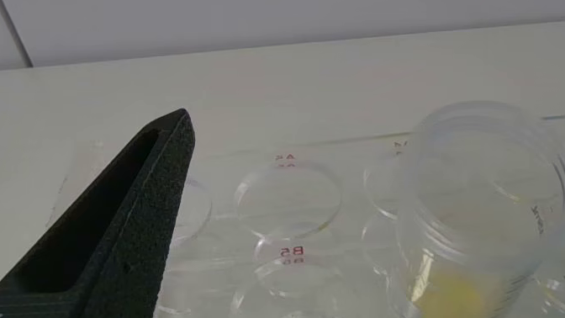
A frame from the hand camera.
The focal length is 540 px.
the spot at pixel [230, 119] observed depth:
12 inches
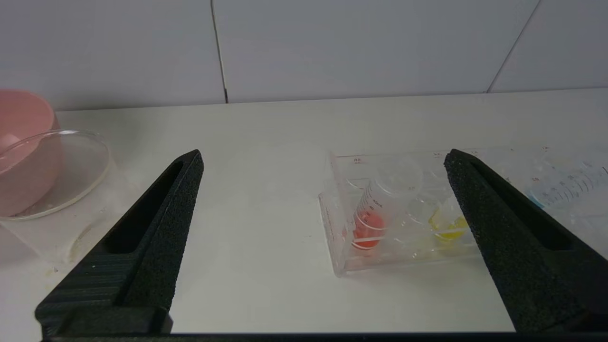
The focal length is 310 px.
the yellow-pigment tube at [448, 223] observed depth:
10 inches
